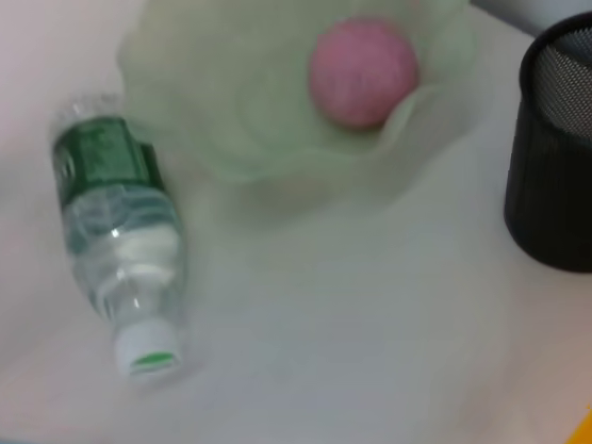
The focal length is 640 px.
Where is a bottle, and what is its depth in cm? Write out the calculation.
Pixel: (119, 217)
Opposite edges: (66, 243), (180, 226)
Span in the image = sqrt((180 - 66)^2 + (243 - 226)^2) = 115 px
True span: about 5.9 cm
Depth = focal length * true span / span in the image = 640 * 5.9 / 115 = 32.8 cm
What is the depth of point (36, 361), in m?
0.36
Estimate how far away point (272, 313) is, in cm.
35.6
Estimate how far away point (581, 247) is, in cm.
32.1
